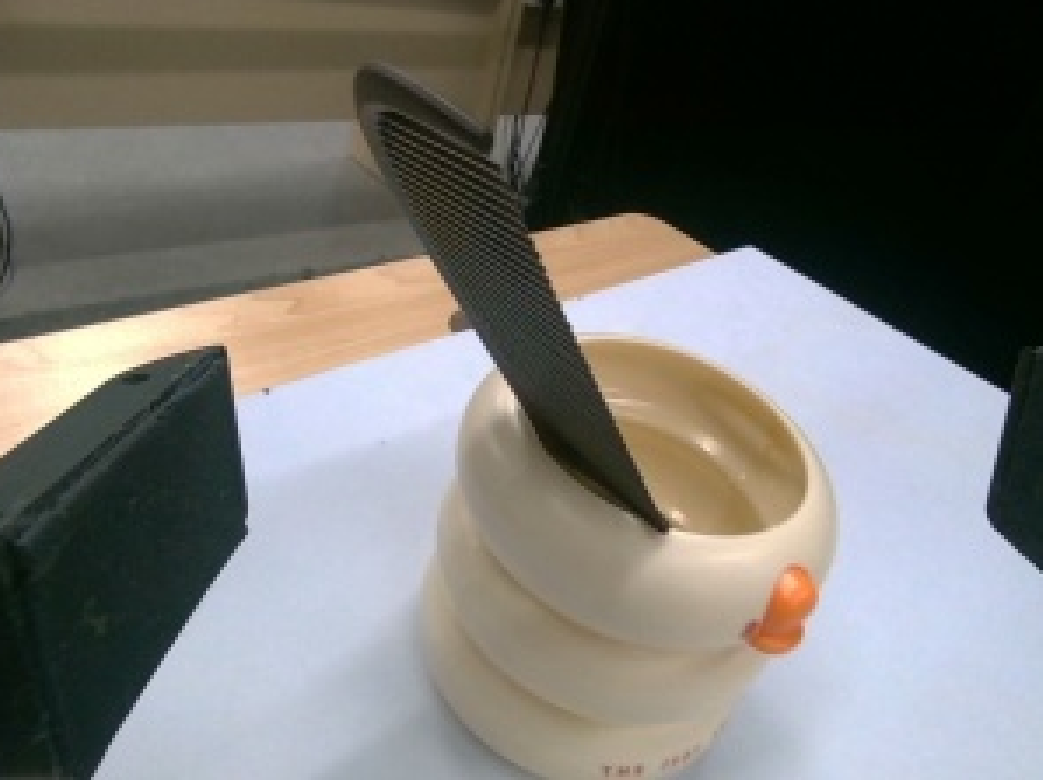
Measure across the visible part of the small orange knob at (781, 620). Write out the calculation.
True size ≈ 2.1 cm
Edge pixels: (761, 653), (810, 576)
Apparent size = √((810 − 761)² + (653 − 576)²) = 91 px
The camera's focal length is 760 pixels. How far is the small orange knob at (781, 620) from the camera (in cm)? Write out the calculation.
Depth = focal length × true size ÷ apparent size = 760 × 2.1 ÷ 91 = 17.5 cm
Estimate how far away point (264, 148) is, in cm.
219.7
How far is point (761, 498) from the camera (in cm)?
22.5
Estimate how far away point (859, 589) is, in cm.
31.2
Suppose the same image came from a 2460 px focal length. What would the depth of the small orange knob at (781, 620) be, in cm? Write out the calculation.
Depth = focal length × true size ÷ apparent size = 2460 × 2.1 ÷ 91 = 56.8 cm
